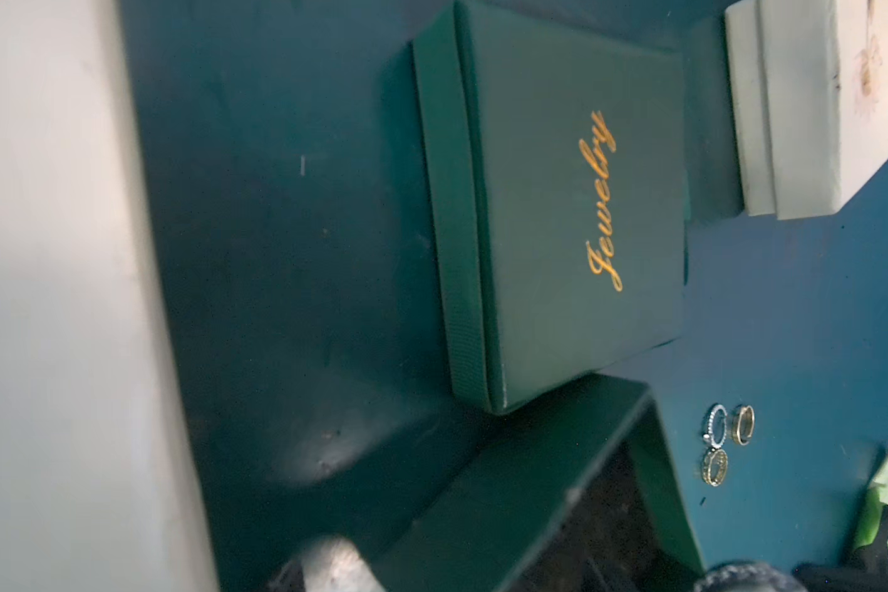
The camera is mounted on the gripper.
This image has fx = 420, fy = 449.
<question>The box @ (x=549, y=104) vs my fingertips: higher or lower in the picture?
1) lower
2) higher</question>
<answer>2</answer>
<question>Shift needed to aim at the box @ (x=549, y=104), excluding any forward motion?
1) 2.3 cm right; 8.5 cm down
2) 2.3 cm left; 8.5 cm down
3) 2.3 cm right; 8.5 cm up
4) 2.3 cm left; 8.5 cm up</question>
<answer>3</answer>
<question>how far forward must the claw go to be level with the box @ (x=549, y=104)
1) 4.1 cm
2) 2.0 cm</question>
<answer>1</answer>
